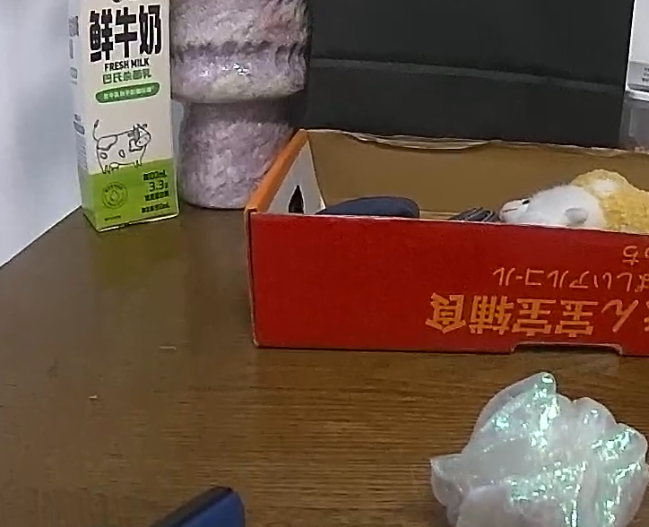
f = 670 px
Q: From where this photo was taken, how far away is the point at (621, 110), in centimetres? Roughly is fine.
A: about 49cm
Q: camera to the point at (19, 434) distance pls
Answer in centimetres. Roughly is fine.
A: about 27cm
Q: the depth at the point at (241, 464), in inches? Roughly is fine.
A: about 10in
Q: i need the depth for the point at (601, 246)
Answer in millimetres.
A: about 298mm
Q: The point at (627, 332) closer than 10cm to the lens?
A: no
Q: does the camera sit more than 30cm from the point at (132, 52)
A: yes
